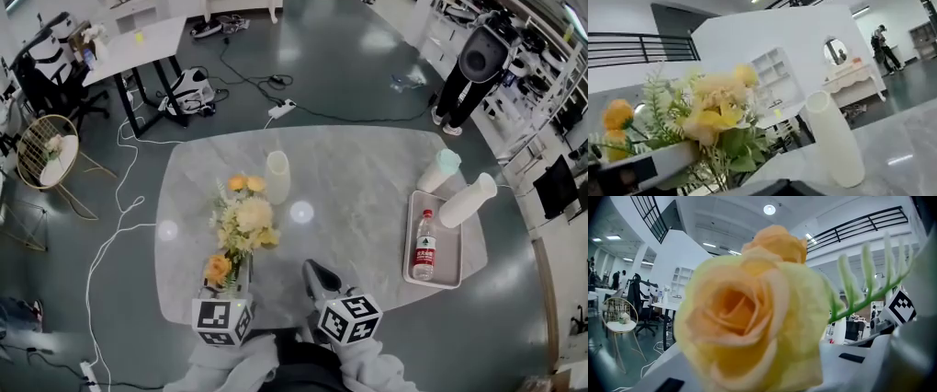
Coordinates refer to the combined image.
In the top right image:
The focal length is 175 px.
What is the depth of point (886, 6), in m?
4.952
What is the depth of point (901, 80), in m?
3.869
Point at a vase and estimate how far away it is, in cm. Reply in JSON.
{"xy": [832, 138], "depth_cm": 33.2}
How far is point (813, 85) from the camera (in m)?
3.800
